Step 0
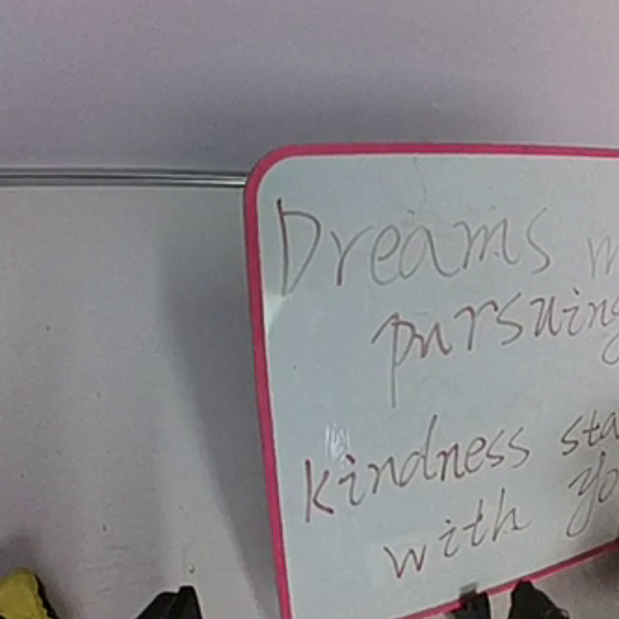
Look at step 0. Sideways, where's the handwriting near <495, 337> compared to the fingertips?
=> right 7.7 centimeters
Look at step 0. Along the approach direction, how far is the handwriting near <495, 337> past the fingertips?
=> 24.7 centimeters
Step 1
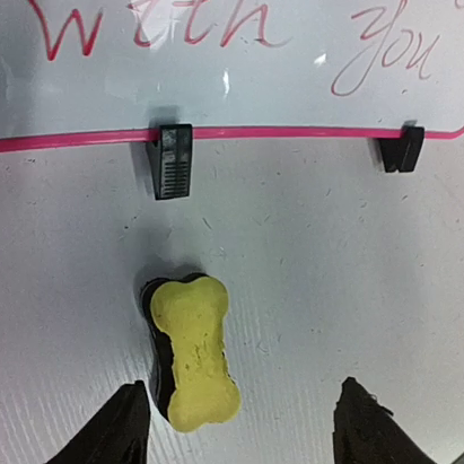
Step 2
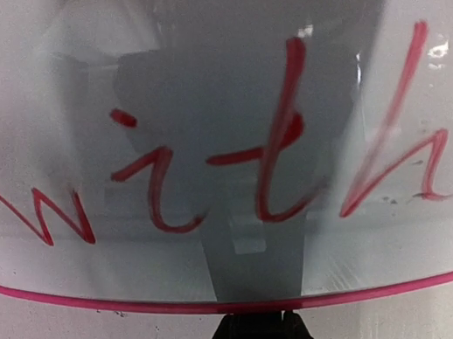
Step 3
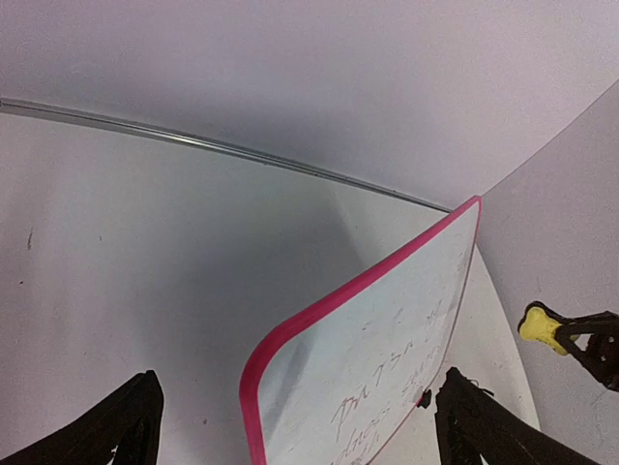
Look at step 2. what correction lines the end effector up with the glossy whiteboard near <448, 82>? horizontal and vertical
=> right 3.0 centimeters, then up 8.3 centimeters
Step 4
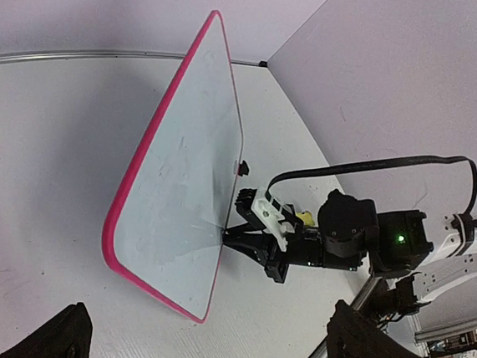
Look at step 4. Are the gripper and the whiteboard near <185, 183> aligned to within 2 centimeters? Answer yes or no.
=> no
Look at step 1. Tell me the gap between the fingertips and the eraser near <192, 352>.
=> 7.1 centimeters
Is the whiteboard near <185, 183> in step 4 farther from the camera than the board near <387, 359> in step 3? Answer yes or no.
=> yes
